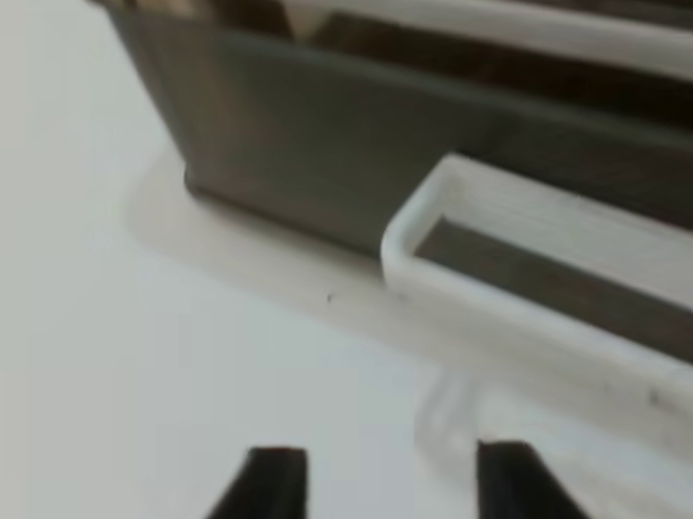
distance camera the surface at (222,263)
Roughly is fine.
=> 31 cm.
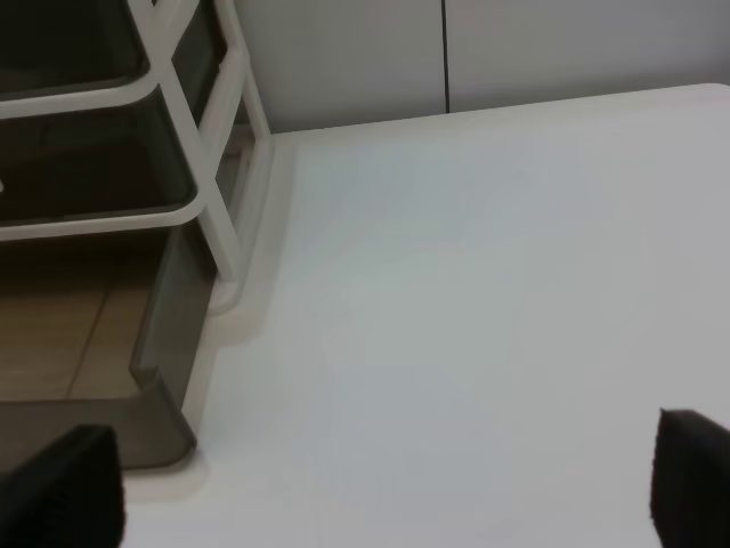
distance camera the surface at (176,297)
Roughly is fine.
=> 45 cm.
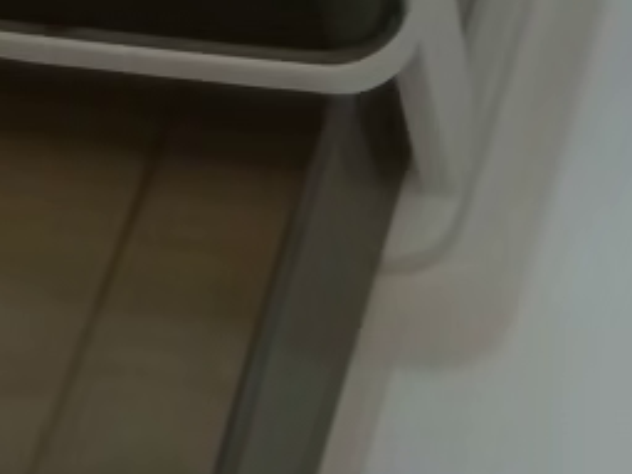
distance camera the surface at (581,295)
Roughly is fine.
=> 43 cm.
